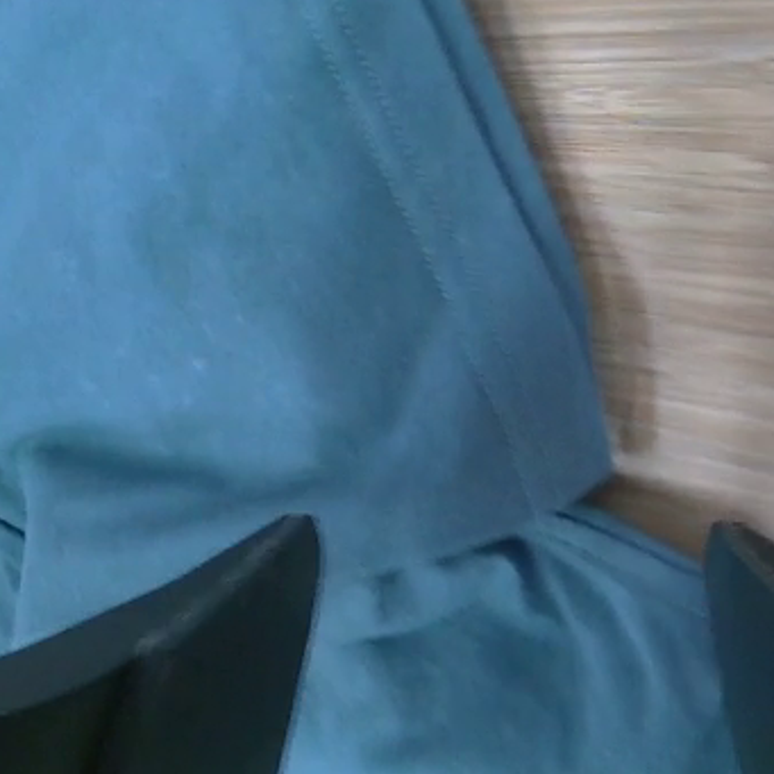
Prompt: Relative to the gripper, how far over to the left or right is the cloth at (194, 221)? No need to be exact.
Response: Left: 7 cm.

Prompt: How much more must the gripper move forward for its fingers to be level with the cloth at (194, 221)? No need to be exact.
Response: 7 cm.

